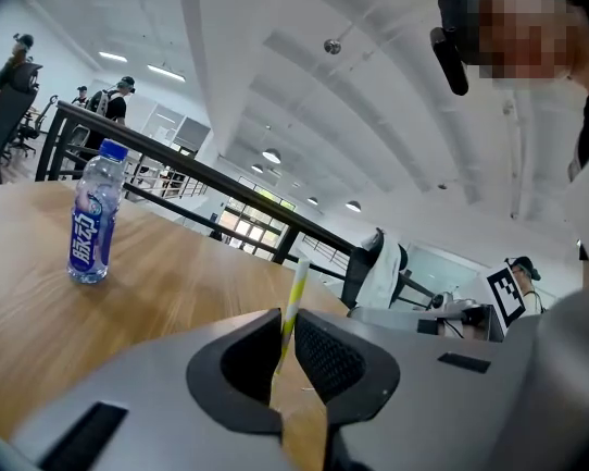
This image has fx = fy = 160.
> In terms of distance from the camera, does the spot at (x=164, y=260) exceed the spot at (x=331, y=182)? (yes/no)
no
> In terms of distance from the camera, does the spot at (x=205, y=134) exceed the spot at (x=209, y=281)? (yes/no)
yes
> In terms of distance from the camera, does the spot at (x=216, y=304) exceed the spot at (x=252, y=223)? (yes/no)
no
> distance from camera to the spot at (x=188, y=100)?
3.3 metres
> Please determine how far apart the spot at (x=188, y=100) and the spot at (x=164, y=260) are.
5.5 metres
